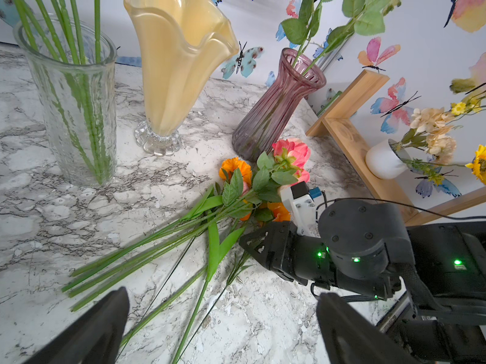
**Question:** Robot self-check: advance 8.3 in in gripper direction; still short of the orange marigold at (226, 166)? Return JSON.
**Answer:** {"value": true}

